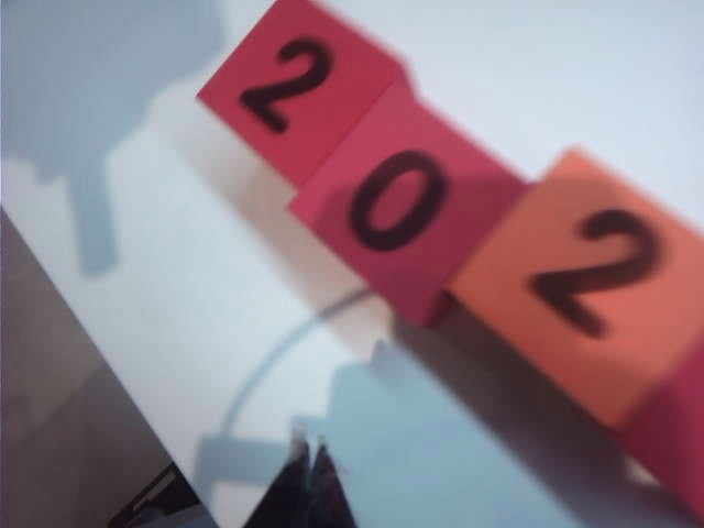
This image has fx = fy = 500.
1. camera to pixel (548, 163) distance pls
around 17.7 centimeters
2. camera to pixel (677, 483) distance pls
around 10.8 centimeters
3. camera to pixel (285, 484) distance pls
around 8.3 centimeters
4. camera to pixel (119, 506) distance pls
around 106.1 centimeters
5. camera to pixel (616, 88) distance pls
around 17.5 centimeters
6. camera to pixel (540, 356) distance pls
around 12.0 centimeters
7. Less than 30 centimeters between the lens and pixel (426, 388)? (yes/no)
yes
8. What's the spatial distance between pixel (616, 88) and pixel (119, 506)?
around 121.3 centimeters
